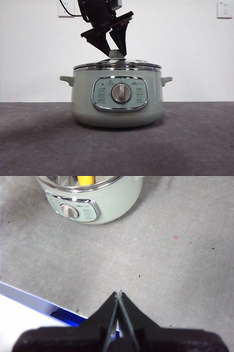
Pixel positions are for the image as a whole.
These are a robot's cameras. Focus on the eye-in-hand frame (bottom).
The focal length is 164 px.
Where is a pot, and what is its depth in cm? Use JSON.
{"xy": [92, 201], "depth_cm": 32.9}
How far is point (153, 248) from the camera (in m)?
0.41
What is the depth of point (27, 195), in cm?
47.9
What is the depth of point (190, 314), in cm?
35.7
